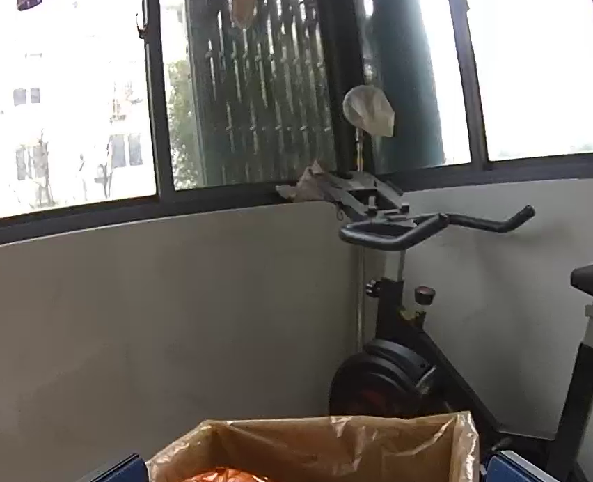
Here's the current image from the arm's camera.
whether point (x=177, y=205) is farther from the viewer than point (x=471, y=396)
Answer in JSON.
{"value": true}
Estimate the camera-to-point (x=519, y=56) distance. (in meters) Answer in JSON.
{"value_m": 1.46}
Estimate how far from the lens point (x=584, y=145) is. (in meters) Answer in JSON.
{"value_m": 1.32}
